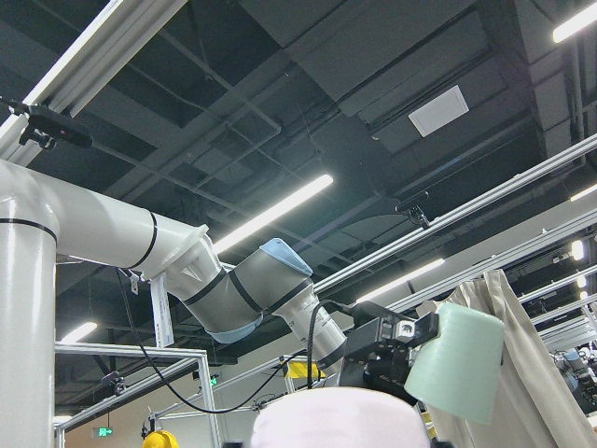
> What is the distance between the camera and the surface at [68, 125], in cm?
57.2
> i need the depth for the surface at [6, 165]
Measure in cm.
62.7
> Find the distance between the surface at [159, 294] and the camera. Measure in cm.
83.7
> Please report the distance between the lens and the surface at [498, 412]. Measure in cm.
173.7
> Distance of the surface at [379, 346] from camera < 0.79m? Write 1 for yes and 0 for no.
1
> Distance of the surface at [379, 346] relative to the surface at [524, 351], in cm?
151.3
